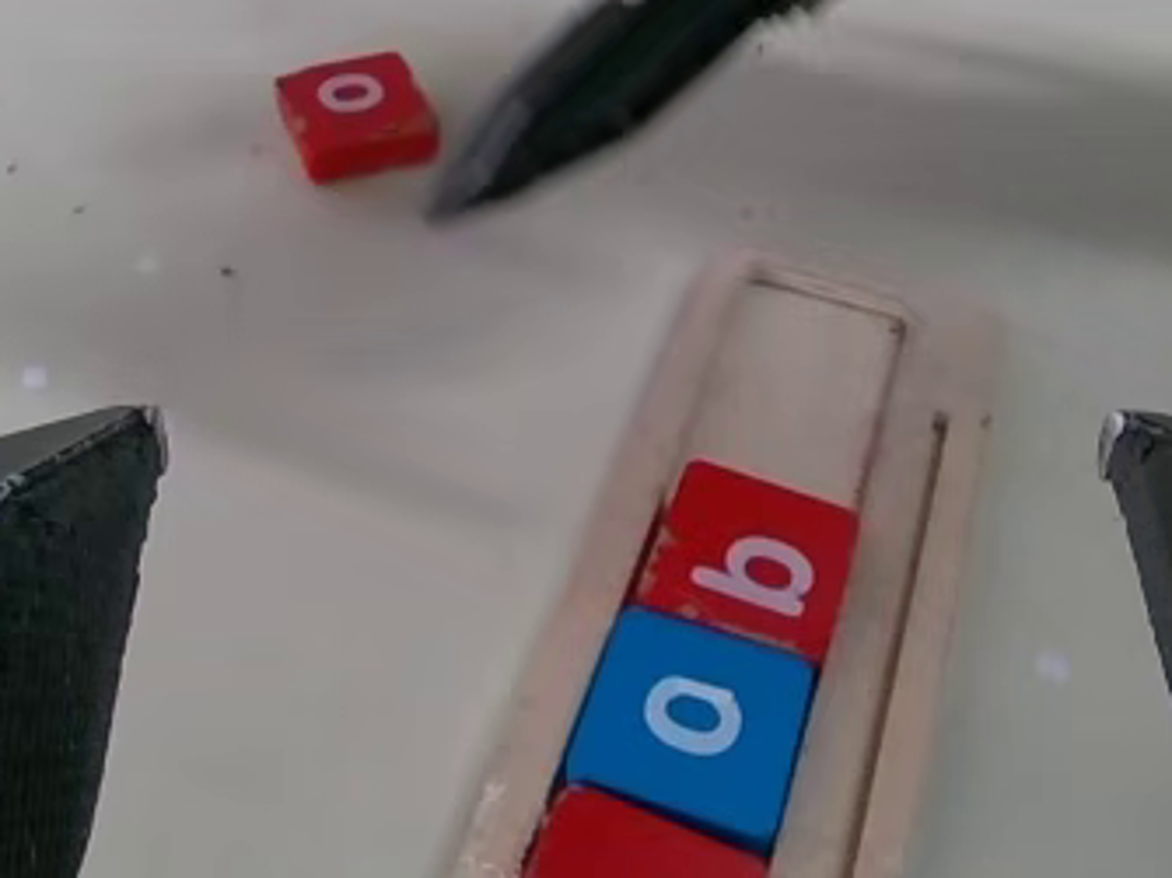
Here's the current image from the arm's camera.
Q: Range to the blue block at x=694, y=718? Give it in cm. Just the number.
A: 20.2
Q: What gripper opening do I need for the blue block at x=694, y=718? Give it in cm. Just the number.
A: 3.2
